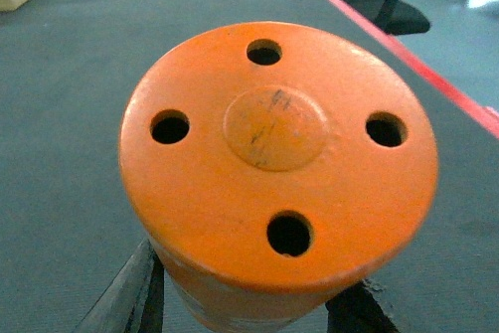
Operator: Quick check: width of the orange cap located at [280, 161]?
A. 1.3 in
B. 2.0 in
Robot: B.
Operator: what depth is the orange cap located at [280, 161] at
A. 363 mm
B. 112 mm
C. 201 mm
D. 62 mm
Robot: D.
